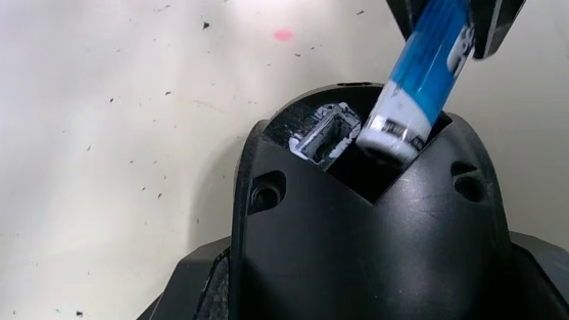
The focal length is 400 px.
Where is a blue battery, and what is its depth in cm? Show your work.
Pixel: (407, 110)
Edges: (403, 49), (456, 76)
Apparent size = √((456 - 403)² + (76 - 49)²) = 59 px
Actual size ≈ 1.3 cm
Distance = focal length × actual size / apparent size = 400 × 1.3 / 59 = 8.8 cm
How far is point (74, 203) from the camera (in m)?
0.119
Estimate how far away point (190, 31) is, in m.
0.143
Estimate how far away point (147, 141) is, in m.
0.125
